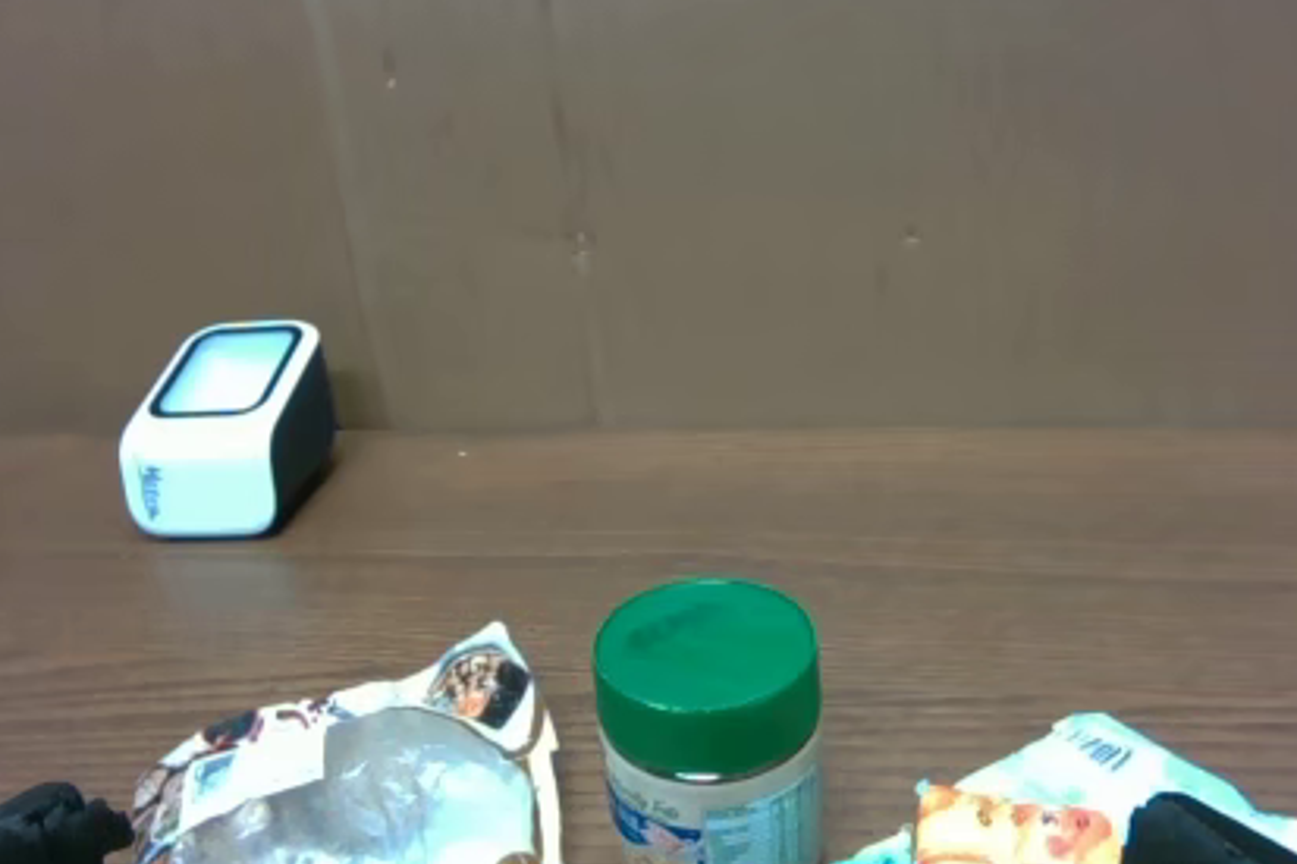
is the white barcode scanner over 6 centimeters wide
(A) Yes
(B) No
A
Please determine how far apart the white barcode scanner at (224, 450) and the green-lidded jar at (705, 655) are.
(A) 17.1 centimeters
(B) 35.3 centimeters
B
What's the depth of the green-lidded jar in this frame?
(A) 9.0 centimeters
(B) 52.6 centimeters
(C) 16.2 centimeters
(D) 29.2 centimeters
D
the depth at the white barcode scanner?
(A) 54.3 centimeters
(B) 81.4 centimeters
A
